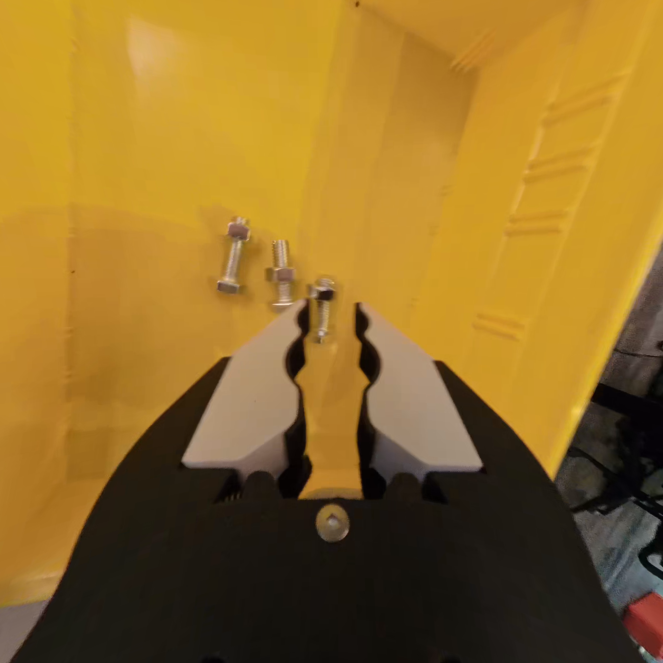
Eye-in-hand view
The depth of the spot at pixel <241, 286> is 0.141 metres.
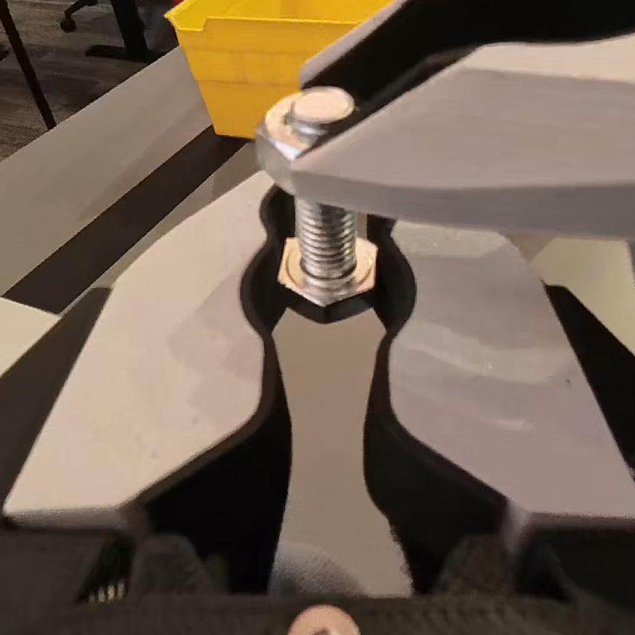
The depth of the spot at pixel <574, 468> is 0.070 metres.
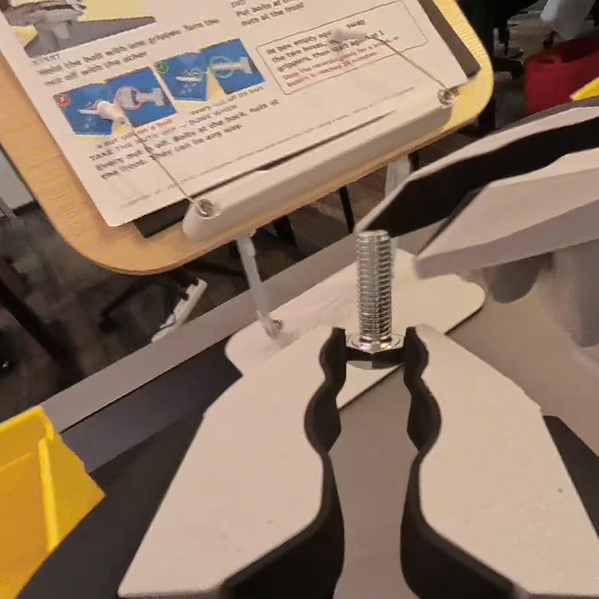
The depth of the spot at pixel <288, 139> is 0.341 metres.
